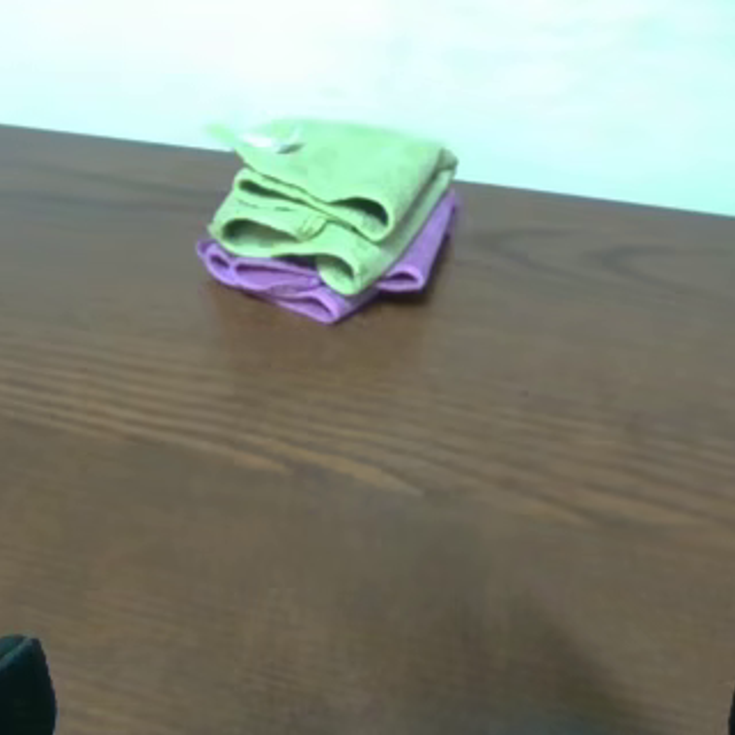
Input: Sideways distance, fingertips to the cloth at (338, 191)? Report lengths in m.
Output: left by 0.026 m
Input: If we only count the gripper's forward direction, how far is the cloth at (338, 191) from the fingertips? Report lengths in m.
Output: 0.350 m
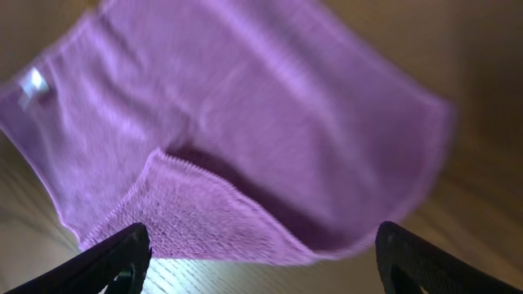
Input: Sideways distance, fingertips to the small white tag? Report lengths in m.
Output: left by 0.215 m
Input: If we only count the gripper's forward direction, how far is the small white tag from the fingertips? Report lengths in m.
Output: 0.177 m
